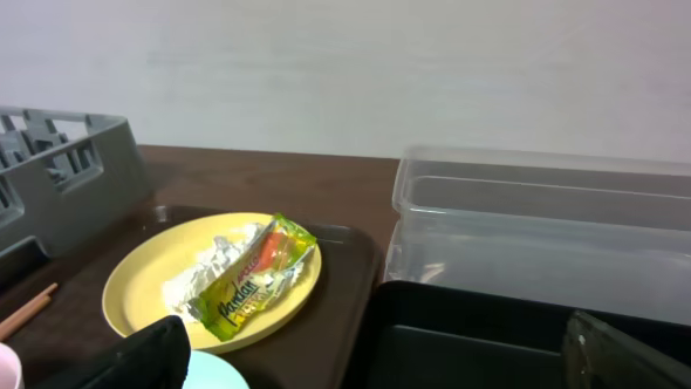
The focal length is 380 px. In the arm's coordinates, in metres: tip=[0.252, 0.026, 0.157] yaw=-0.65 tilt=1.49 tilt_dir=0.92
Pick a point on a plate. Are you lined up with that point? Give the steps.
Plate: at (143, 294)
Spot straight below the gripper: below the picture
Offset right in the picture ≈ -0.201 m
Offset up in the picture ≈ 0.189 m
Picture right, in the arm's axes = (cos(yaw), sin(yaw)) = (cos(-0.65), sin(-0.65)) = (0.796, -0.605)
Picture up, in the arm's axes = (-sin(yaw), cos(yaw)) = (0.605, 0.796)
Move = offset right * picture right + offset up * picture up = -0.201 * (0.796, -0.605) + 0.189 * (0.605, 0.796) = (-0.046, 0.272) m
New position = tip + move = (0.252, 0.026) + (-0.046, 0.272) = (0.206, 0.298) m
Distance to move = sqrt((-0.046)^2 + 0.272^2) = 0.276 m
Lined up (within 0.02 m)? 0.276 >= 0.02, so no
